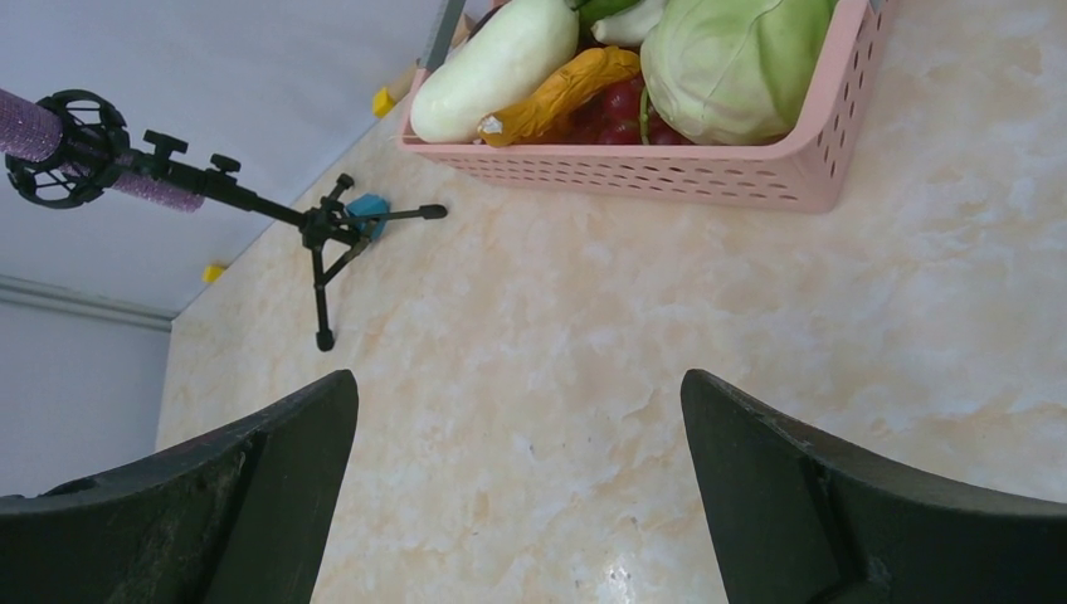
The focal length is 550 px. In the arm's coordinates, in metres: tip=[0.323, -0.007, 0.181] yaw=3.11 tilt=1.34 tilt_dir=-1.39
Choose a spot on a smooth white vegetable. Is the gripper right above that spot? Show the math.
Smooth white vegetable: at (524, 44)
Where the gripper would land: (745, 447)
Error right in the image ≈ -0.055 m
Error up in the image ≈ 0.215 m
Image right, in the arm's axes = (cos(yaw), sin(yaw)) = (cos(3.11), sin(3.11)) = (-1.000, 0.032)
Image up, in the arm's axes = (-sin(yaw), cos(yaw)) = (-0.032, -1.000)
Move = error right × image right + error up × image up = -0.055 × (-1.000, 0.032) + 0.215 × (-0.032, -1.000) = (0.048, -0.217) m
Goal = tip + move = (0.323, -0.007) + (0.048, -0.217) = (0.371, -0.224) m
Length of the move = √(0.048² + (-0.217)²) = 0.222 m
Lined up (within 0.02 m)? 0.222 ≥ 0.02, so no
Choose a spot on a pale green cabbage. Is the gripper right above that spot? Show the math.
Pale green cabbage: at (727, 49)
Where the gripper would land: (745, 447)
Error right in the image ≈ 0.050 m (measured parallel to the ground, though from here the point appears left of the landing spot)
Error up in the image ≈ 0.147 m
Image right, in the arm's axes = (cos(yaw), sin(yaw)) = (cos(3.11), sin(3.11)) = (-1.000, 0.032)
Image up, in the arm's axes = (-sin(yaw), cos(yaw)) = (-0.032, -1.000)
Move = error right × image right + error up × image up = 0.050 × (-1.000, 0.032) + 0.147 × (-0.032, -1.000) = (-0.055, -0.145) m
Goal = tip + move = (0.323, -0.007) + (-0.055, -0.145) = (0.268, -0.152) m
Length of the move = √((-0.055)² + (-0.145)²) = 0.155 m
Lined up (within 0.02 m)? 0.155 ≥ 0.02, so no
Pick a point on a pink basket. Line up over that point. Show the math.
Pink basket: at (783, 175)
Where the gripper would land: (745, 447)
Error right in the image ≈ 0.053 m
Error up in the image ≈ 0.103 m
Image right, in the arm's axes = (cos(yaw), sin(yaw)) = (cos(3.11), sin(3.11)) = (-1.000, 0.032)
Image up, in the arm's axes = (-sin(yaw), cos(yaw)) = (-0.032, -1.000)
Move = error right × image right + error up × image up = 0.053 × (-1.000, 0.032) + 0.103 × (-0.032, -1.000) = (-0.056, -0.101) m
Goal = tip + move = (0.323, -0.007) + (-0.056, -0.101) = (0.267, -0.108) m
Length of the move = √((-0.056)² + (-0.101)²) = 0.115 m
Already lined up (within 0.02 m)? 0.115 ≥ 0.02, so no
